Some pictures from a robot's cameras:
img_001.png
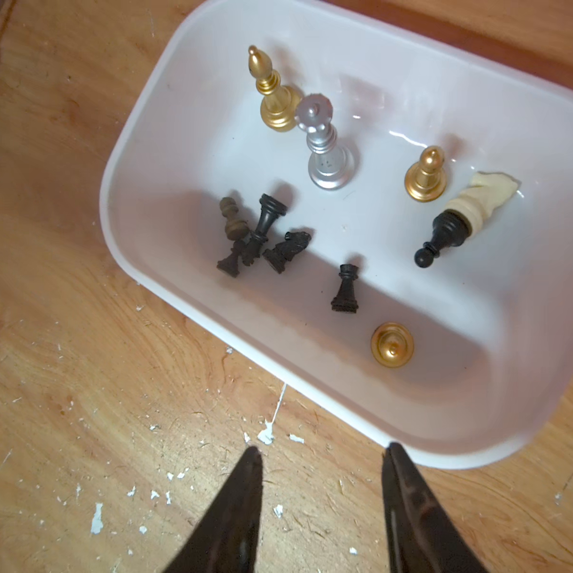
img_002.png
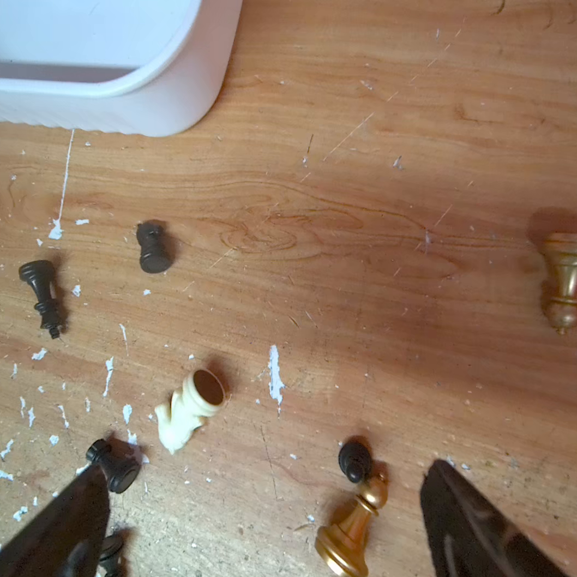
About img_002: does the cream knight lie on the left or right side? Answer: left
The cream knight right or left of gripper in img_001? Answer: right
